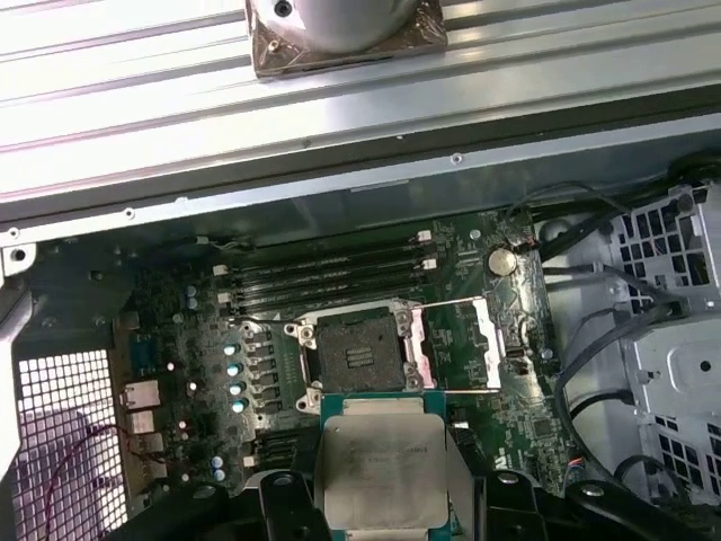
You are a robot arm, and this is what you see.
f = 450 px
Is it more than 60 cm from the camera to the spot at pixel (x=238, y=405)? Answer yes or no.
No.

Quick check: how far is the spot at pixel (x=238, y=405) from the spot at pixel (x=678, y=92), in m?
My estimate is 0.305 m.

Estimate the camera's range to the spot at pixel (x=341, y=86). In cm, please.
I'd say 36.6 cm.

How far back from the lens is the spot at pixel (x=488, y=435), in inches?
The camera is 12.6 in from the spot at pixel (x=488, y=435).

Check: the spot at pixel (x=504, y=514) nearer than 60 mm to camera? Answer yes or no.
No.

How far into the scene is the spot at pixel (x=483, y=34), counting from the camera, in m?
It's 0.365 m away.

